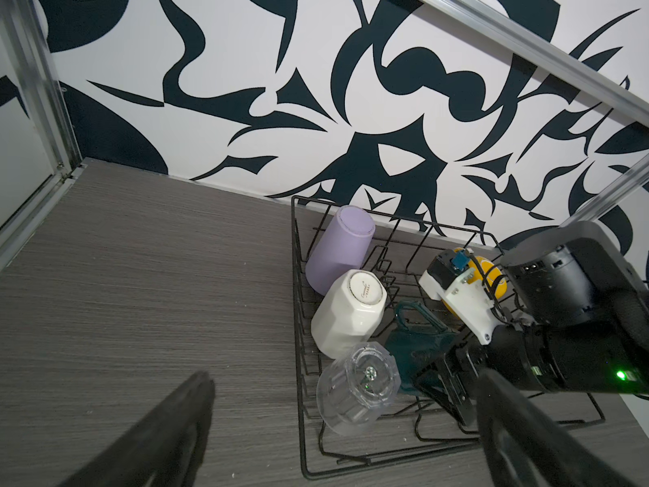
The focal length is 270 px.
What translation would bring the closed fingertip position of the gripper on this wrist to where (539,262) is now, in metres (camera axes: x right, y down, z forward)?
(0.151, -0.034, 0.093)

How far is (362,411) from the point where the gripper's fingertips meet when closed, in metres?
0.225

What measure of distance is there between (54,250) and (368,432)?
46.7 cm

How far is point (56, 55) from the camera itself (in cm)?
39.9

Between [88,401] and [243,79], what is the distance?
0.440m

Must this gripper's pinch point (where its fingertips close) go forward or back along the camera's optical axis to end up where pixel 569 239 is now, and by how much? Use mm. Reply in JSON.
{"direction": "forward", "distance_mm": 84}

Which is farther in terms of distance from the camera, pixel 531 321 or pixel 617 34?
pixel 617 34

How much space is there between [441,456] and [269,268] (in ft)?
1.195

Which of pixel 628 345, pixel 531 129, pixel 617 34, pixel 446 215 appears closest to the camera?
pixel 628 345

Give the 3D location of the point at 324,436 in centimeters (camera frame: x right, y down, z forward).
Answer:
(0.2, 22.3, 34.4)

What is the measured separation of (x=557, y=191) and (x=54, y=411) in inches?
39.37

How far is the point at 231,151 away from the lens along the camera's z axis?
0.525 meters

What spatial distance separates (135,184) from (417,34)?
52.5cm

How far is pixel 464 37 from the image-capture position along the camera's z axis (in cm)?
42.4

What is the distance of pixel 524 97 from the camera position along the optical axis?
498 mm

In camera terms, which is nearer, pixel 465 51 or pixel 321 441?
pixel 321 441

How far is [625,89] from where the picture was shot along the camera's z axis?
480 millimetres

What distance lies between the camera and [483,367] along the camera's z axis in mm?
253

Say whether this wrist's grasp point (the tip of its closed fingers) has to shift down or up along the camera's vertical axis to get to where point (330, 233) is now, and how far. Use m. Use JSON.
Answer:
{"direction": "up", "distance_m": 0.061}

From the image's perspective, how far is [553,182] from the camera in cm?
65.4

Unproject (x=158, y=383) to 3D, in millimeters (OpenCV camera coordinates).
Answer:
(-187, 147, 323)

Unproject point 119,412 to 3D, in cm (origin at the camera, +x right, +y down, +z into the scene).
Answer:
(-21.0, 16.2, 29.7)

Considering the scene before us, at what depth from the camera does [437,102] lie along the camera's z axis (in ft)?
1.636

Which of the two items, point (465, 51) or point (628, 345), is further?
point (465, 51)

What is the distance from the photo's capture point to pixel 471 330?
26.5 cm

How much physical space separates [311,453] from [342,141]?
0.476 meters

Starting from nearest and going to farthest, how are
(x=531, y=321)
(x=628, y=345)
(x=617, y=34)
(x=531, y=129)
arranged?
(x=628, y=345) → (x=531, y=321) → (x=617, y=34) → (x=531, y=129)
